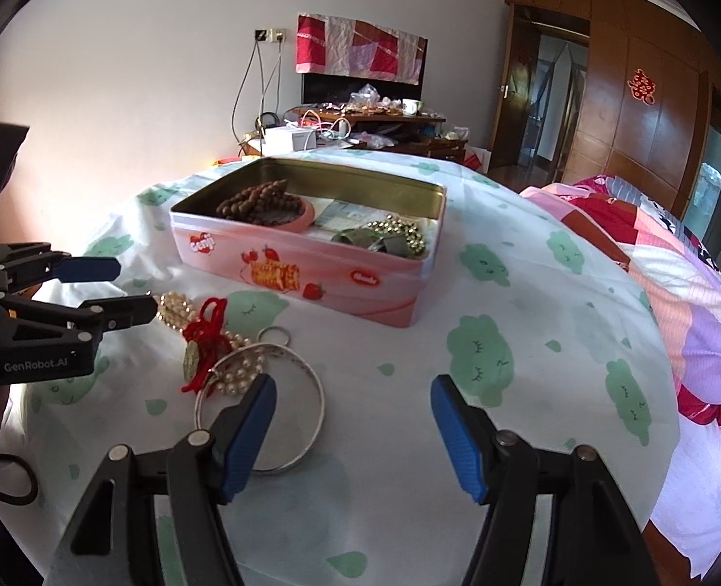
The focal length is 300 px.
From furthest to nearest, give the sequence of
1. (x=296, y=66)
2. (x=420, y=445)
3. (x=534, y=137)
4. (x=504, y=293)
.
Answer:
(x=534, y=137), (x=296, y=66), (x=504, y=293), (x=420, y=445)

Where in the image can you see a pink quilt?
(674, 283)

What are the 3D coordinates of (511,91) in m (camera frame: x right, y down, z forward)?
(1.614, -2.148, 2.301)

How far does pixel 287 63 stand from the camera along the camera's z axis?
1.176m

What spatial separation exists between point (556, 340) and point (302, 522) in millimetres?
184

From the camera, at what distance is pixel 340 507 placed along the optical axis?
91 mm

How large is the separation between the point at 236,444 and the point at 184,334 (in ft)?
0.284

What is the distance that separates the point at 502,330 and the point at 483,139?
3.101 meters

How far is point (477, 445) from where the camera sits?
7.0 cm

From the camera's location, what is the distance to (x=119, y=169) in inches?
38.22

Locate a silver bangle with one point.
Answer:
[323, 408]

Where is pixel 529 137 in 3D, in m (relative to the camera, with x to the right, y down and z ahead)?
(2.343, -2.152, 3.191)

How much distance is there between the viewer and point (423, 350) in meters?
0.161

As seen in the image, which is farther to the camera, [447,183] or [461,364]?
[447,183]

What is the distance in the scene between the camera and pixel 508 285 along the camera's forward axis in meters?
0.213

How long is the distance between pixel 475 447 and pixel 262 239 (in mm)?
152

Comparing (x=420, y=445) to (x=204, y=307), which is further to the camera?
(x=204, y=307)

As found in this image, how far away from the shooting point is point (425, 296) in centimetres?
19.8

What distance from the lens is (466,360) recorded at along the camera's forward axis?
15.7 centimetres
